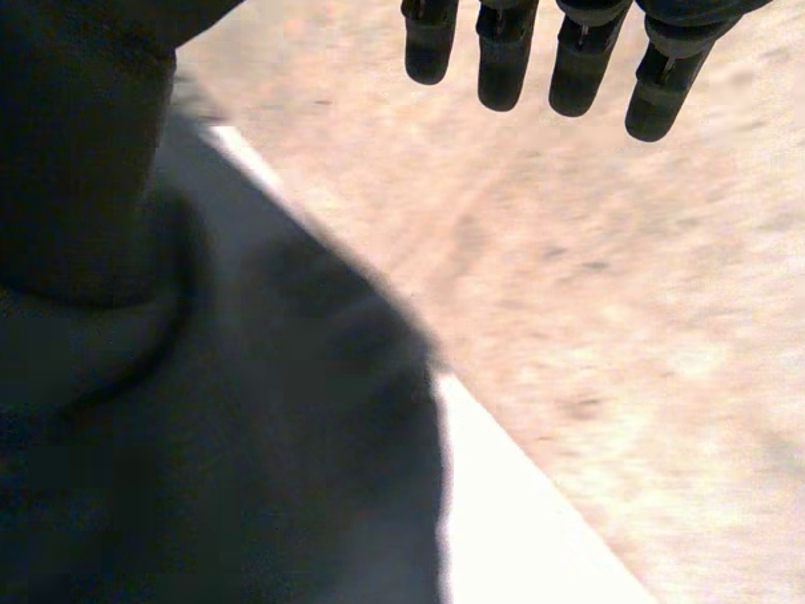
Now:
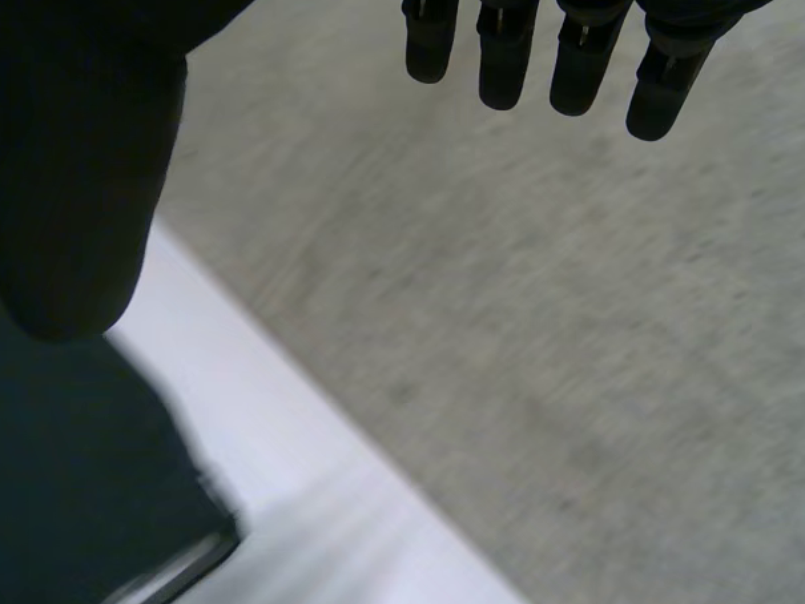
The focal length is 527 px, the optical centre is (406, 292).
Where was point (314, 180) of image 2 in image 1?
[480, 135]
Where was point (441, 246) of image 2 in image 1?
[651, 222]
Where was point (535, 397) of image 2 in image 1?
[782, 429]
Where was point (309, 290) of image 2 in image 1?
[462, 269]
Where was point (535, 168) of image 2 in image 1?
[800, 124]
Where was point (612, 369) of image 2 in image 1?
out of view
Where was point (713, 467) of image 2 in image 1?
out of view
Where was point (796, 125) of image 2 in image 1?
out of view
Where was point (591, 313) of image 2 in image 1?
out of view
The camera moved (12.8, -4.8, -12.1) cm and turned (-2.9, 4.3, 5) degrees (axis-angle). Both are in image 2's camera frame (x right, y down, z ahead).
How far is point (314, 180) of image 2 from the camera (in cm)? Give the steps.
Match in image 1: (480, 135)
Lens distortion: small
Corrected for the turn = (480, 135) rotated by (2.9, -4.3, -5) degrees = (426, 102)
Parallax in x = 426 - 314 = 112 px
Pixels from centre = 426 - 406 = 20 px
Depth = (focal length * move right - pixels from centre * move ahead) / parallax = (527 * 12.8 - 20 * (-12.1)) / 112 = (6745.6 - (-242)) / 112 = 6987.6 / 112 = 62.4 cm
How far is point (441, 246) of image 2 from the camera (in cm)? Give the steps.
Match in image 1: (651, 222)
Lens distortion: small
Corrected for the turn = (651, 222) rotated by (2.9, -4.3, -5) degrees = (598, 178)
Parallax in x = 598 - 441 = 157 px
Pixels from centre = 598 - 406 = 192 px
Depth = (focal length * move right - pixels from centre * move ahead) / parallax = (527 * 12.8 - 192 * (-12.1)) / 157 = (6745.6 - (-2323.2)) / 157 = 9068.8 / 157 = 57.8 cm
